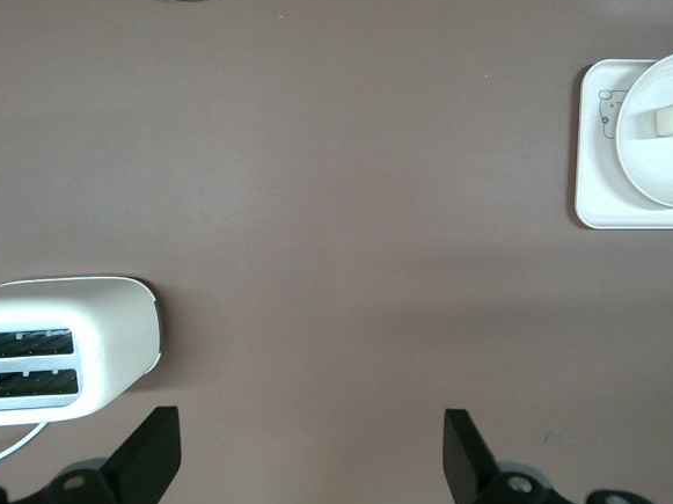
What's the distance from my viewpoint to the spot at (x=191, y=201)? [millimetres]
589 millimetres

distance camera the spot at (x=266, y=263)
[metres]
0.599 metres

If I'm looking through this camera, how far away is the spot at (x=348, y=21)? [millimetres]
578 millimetres

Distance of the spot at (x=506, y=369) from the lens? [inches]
24.4 inches

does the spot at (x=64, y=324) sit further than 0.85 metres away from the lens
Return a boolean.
False

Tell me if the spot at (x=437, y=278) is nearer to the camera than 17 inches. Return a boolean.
False

